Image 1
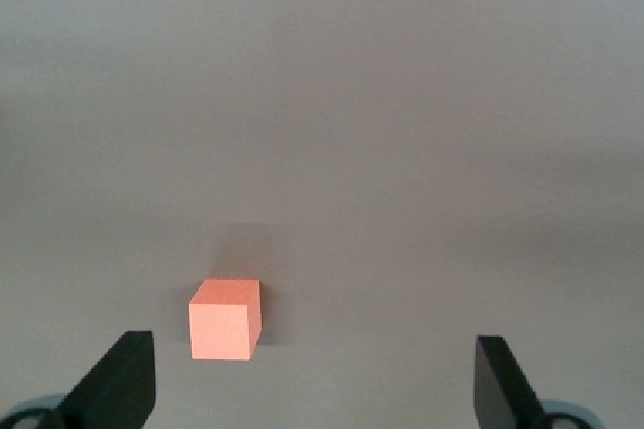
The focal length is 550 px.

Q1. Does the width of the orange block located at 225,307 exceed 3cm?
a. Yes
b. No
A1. a

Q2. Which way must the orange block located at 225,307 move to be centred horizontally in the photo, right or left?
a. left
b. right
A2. b

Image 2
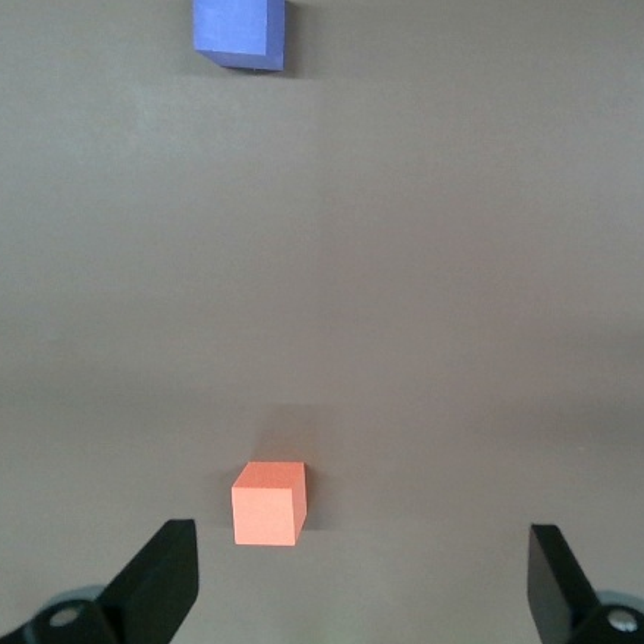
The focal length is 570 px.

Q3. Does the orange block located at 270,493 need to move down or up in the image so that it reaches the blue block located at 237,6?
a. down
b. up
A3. b

